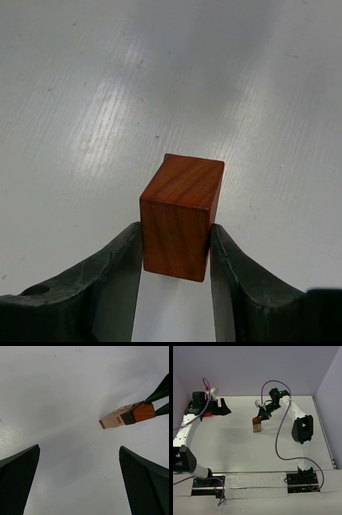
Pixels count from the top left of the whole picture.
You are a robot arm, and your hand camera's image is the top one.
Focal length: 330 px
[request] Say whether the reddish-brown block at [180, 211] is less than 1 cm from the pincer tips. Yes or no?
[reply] no
